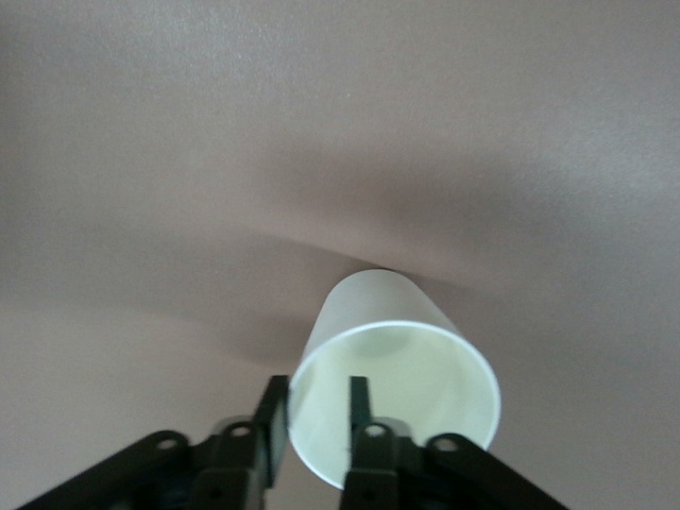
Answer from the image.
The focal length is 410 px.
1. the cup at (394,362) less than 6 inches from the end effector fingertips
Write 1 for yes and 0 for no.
1
